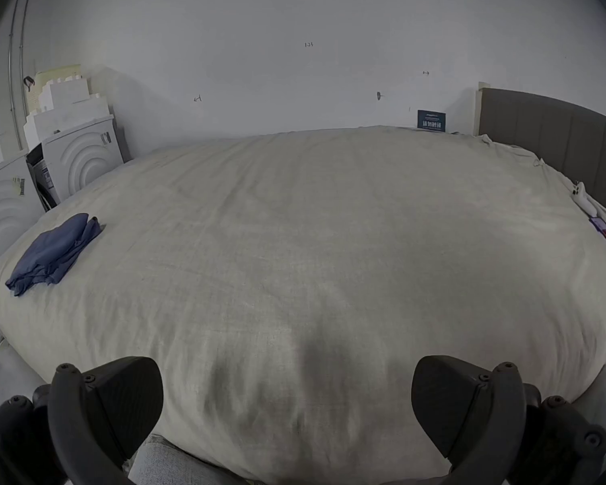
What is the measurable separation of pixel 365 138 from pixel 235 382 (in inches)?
31.37

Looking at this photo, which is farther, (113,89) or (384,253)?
(113,89)

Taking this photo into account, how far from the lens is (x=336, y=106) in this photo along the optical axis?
3.389 ft

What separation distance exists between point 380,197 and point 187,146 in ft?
3.543

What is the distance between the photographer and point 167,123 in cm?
109.8

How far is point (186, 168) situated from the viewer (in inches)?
22.77

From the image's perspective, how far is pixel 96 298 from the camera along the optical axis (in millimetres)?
190

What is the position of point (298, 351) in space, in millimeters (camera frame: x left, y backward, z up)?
(3, -157, -81)

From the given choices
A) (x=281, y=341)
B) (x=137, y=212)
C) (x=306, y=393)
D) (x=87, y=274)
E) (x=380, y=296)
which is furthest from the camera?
(x=137, y=212)

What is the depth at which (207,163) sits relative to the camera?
0.589 m

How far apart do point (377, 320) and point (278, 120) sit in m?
1.178

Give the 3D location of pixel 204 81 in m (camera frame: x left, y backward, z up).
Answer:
(0.520, -0.966, 0.883)

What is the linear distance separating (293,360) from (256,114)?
4.031ft

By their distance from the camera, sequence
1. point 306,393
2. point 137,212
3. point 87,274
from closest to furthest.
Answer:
point 306,393
point 87,274
point 137,212

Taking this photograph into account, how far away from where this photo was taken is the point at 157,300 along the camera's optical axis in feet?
0.641

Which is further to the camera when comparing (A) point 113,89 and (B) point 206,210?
(A) point 113,89

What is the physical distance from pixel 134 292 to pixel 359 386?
0.239 meters

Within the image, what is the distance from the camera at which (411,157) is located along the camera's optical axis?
0.522 meters

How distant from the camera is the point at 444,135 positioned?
0.870 meters

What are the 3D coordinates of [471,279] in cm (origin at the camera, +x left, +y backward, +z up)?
(-17.8, -19.6, -3.8)

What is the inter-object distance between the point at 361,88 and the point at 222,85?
0.728 meters

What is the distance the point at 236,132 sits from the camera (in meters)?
1.139

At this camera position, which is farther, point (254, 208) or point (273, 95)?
point (273, 95)
